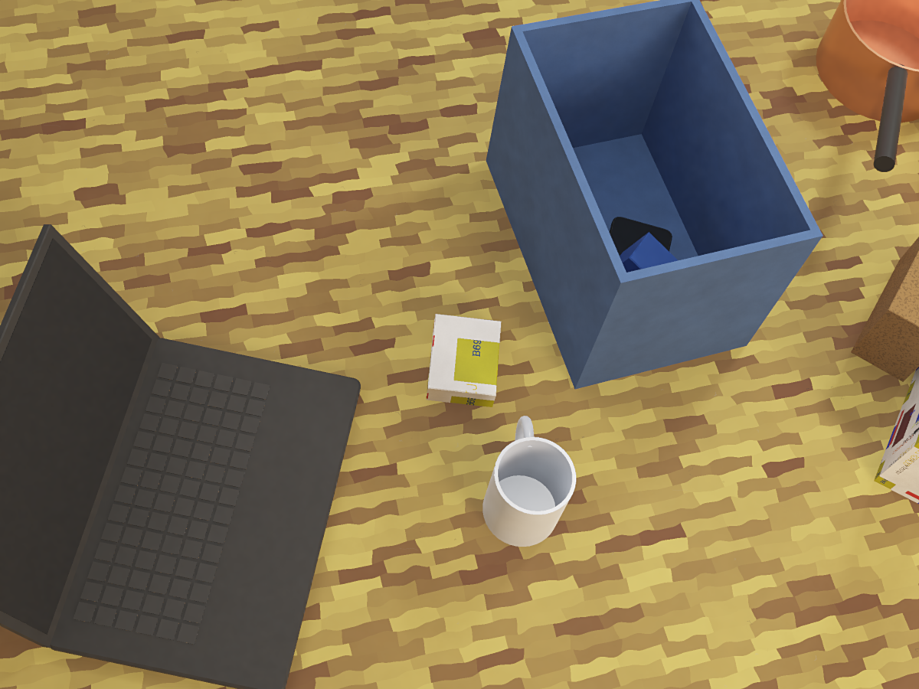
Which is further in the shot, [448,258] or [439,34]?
[439,34]

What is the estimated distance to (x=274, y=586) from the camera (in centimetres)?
105.4

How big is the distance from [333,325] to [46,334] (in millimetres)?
304

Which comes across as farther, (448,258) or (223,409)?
(448,258)

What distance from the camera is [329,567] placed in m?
1.079

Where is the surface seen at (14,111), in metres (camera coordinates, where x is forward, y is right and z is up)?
(1.284, -0.501, 0.262)

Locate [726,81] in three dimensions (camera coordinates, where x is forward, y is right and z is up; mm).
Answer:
(1126, 263, 259)

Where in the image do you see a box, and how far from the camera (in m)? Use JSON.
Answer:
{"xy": [464, 360], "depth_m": 1.160}

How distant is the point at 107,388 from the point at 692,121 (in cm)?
65.9

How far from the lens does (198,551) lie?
1062 millimetres

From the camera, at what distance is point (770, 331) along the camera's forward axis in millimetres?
1245

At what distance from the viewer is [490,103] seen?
53.24 inches

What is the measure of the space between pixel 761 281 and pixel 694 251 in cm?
19.8

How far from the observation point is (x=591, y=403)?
1.184m

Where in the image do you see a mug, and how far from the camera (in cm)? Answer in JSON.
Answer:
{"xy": [528, 487], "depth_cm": 113.1}

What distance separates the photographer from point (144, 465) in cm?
109.6

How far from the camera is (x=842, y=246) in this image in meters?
1.305

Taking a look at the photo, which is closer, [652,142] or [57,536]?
[57,536]

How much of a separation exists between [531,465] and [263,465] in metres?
0.260
